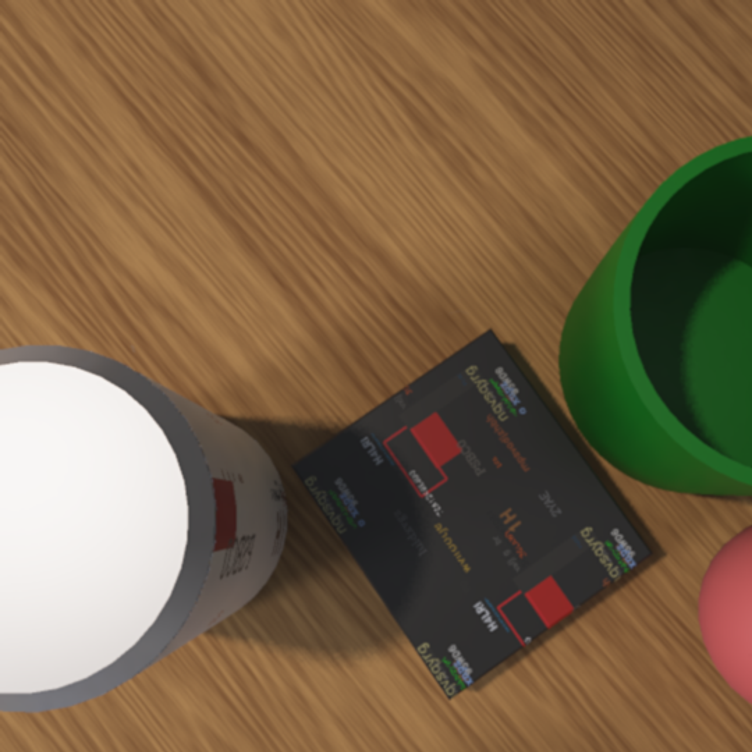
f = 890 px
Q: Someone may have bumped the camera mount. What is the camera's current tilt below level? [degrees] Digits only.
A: 81
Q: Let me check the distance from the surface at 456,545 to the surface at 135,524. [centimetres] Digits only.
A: 12
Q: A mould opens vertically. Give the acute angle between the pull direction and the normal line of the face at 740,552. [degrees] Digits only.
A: 76
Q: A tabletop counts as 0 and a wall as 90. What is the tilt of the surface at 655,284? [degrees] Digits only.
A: 0
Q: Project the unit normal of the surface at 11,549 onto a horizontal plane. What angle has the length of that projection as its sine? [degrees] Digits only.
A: 0
